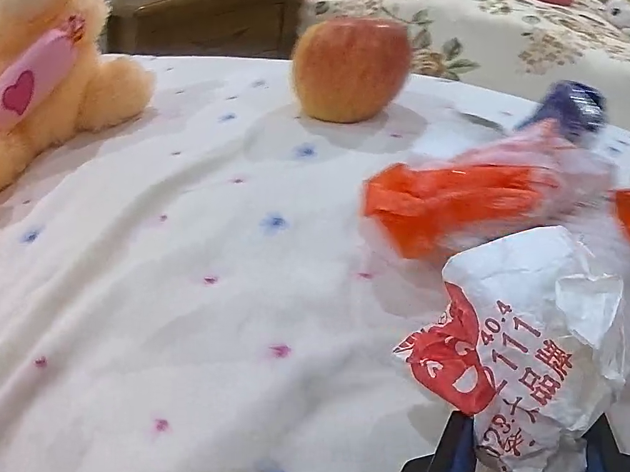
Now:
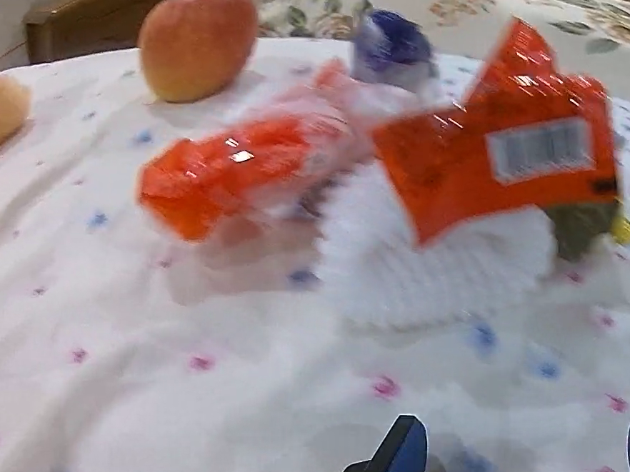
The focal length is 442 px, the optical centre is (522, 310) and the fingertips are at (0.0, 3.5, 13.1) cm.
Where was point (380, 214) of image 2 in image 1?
[608, 260]
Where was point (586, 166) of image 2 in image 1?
out of view
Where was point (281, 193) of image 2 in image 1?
[504, 229]
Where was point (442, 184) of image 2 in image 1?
out of view
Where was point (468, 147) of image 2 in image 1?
out of view
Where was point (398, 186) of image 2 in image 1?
out of view
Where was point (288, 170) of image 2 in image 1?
[518, 211]
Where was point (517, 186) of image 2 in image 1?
out of view
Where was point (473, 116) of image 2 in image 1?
out of view
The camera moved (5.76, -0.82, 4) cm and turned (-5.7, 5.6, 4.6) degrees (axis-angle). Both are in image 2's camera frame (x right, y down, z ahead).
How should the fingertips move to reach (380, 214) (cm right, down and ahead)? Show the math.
Match in image 1: (608, 260)
Lens distortion: small
Corrected for the turn = (608, 260) rotated by (5.7, -5.6, -4.6) degrees = (559, 211)
Parallax in x = 559 - 380 = 179 px
Pixels from centre = 559 - 522 = 37 px
Depth = (focal length · move right - pixels from centre · move ahead) / parallax = (442 · 5.76 - 37 · 4) / 179 = (2545.92 - 148) / 179 = 2397.92 / 179 = 13.4 cm
Right of the camera ≈ -4.6 cm
Down from the camera ≈ -3.1 cm
From the fingertips = (right, down, depth) - fingertips = (-4.6, -3.1, 13.4) - (0.0, 3.5, 13.1) = (-4.6, -6.6, 0.3) cm
Would the fingertips close on that exact spot? no
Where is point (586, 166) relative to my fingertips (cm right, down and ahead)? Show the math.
Match in image 1: out of view, so can't triangulate
Depth by eye ≈ 12.5 cm
Right of the camera ≈ 1.9 cm
Down from the camera ≈ -4.3 cm
From the fingertips = (right, down, depth) - fingertips = (1.9, -4.3, 12.5) - (0.0, 3.5, 13.1) = (1.9, -7.8, -0.6) cm
Would the fingertips close on that exact spot? no
